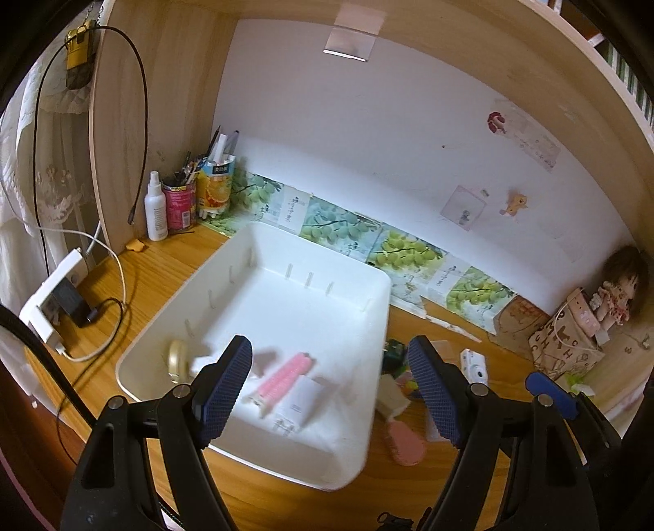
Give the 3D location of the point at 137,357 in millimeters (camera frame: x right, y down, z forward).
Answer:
(-187, 83, 185)

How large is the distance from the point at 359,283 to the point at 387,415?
20.6 cm

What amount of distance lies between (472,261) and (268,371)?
1.435 ft

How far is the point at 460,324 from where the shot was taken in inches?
18.81

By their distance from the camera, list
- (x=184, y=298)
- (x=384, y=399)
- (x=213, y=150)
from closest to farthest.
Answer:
1. (x=184, y=298)
2. (x=384, y=399)
3. (x=213, y=150)

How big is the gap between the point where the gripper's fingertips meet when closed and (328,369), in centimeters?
21.6

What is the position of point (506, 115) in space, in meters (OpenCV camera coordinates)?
(0.305, -0.269, 0.283)

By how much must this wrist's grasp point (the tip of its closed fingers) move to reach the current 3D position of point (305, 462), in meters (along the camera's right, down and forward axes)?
(-0.024, 0.176, 0.091)

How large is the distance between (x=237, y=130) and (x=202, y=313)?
37.2cm

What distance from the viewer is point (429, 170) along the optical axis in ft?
1.287

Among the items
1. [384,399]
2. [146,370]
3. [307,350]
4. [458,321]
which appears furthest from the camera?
[458,321]

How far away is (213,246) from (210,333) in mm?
194

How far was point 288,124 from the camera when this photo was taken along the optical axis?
409mm

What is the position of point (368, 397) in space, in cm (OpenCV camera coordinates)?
(4.2, 12.8, 23.4)

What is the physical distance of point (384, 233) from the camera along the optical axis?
1.597ft

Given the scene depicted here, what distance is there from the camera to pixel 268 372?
0.965ft

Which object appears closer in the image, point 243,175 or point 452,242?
point 452,242

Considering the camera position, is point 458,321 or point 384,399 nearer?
point 384,399

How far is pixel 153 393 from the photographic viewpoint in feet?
0.706

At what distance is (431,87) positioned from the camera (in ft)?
0.996

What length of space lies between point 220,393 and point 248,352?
3.1 cm

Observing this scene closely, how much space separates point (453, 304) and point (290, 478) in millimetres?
496

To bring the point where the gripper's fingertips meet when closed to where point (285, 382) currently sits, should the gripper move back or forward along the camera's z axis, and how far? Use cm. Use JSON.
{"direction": "forward", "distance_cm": 14.2}

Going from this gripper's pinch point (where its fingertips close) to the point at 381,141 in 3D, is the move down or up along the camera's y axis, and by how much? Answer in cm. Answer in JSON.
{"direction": "up", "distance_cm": 26.4}

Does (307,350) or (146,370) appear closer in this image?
(146,370)

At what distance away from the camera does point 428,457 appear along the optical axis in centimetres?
25.4

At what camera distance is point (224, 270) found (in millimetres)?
341
